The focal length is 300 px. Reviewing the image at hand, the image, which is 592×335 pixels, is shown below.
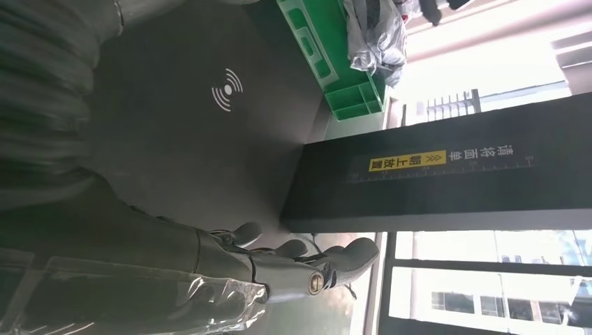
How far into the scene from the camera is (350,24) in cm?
45.9

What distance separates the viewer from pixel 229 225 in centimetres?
30.2

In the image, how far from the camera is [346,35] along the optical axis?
48.3cm

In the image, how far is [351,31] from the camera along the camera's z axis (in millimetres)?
461
